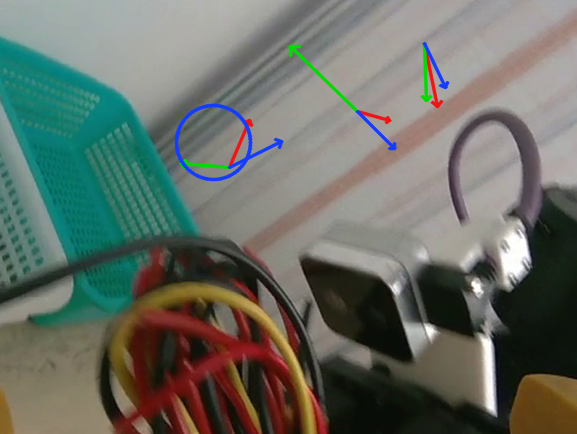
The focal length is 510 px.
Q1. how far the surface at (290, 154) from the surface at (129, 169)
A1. 29.1 cm.

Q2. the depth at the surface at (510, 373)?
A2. 22.9 cm.

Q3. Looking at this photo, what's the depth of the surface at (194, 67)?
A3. 90.2 cm.

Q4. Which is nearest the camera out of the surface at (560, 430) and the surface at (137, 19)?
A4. The surface at (560, 430).

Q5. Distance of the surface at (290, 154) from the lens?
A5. 89.0 cm.

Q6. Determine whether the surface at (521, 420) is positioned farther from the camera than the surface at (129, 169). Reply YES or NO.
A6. NO.

